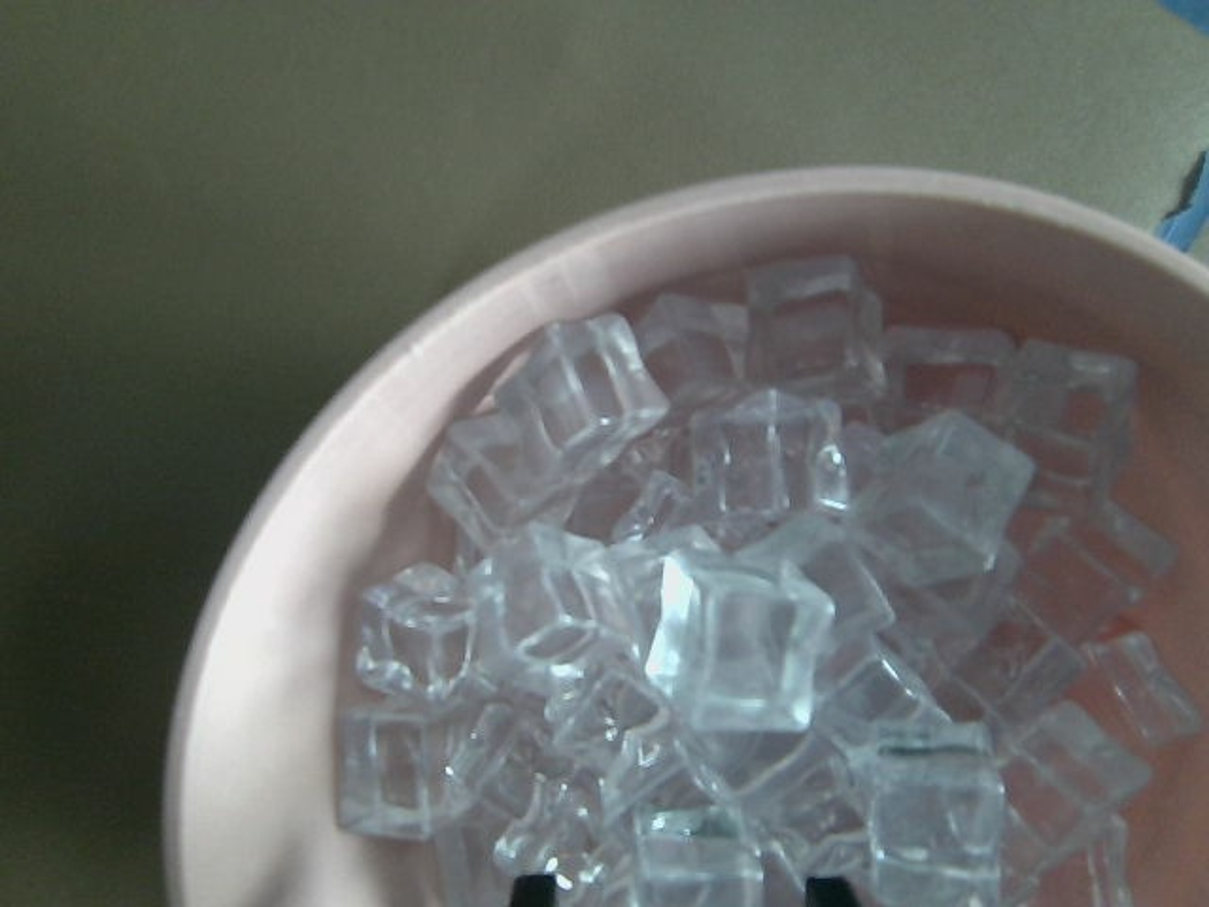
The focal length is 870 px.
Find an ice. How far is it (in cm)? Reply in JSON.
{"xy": [941, 496], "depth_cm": 15.5}
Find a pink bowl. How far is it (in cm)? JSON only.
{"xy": [968, 250], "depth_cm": 13.7}
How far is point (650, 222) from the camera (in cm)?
12.0
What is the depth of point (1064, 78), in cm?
21.7
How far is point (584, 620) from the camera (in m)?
0.159
